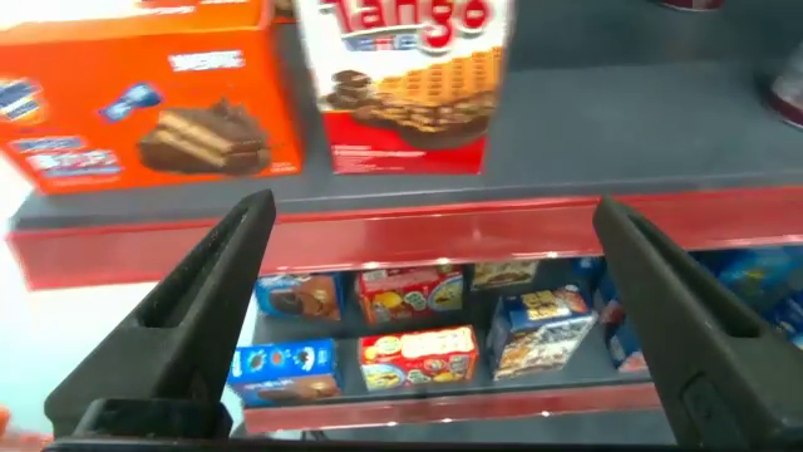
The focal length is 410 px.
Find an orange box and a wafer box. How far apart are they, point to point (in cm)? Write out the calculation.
Orange box: pixel (143, 99), depth ~ 22.4 cm
Wafer box: pixel (405, 55), depth ~ 20.5 cm
Difference across the image ~ 14.6 cm
Depth difference = 22.4 - 20.5 = 1.9 cm
Total distance = sqrt(difference across the image**2 + depth difference**2) = sqrt(14.6**2 + 1.9**2) = 14.7 cm
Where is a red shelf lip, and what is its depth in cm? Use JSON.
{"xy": [536, 227], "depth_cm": 26.7}
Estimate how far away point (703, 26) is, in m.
0.392
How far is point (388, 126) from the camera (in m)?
0.242
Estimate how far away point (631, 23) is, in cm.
40.0
